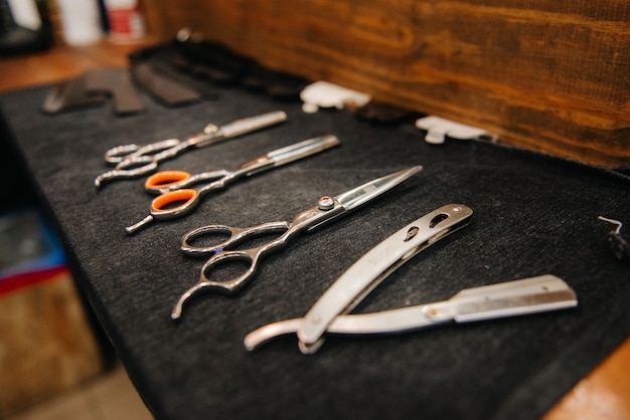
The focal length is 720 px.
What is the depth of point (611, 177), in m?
0.42
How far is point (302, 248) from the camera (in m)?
0.39
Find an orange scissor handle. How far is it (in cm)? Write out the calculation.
Location: (165, 179)
Edge pixels: (144, 184), (189, 174)
Span in pixels = √((189 − 144)² + (184 − 174)²) = 46 px
Physical span ≈ 3.0 cm
Depth = focal length × physical span / span in pixels = 720 × 3.0 / 46 = 47.0 cm
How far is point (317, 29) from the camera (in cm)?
62.2
